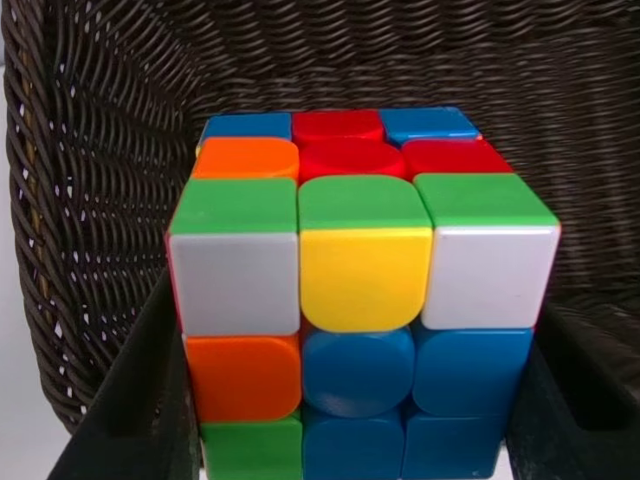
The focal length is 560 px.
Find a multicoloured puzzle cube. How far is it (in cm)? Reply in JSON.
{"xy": [365, 236], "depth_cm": 8.5}
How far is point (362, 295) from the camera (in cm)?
9.0
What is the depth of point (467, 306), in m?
0.093
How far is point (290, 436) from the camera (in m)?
0.107
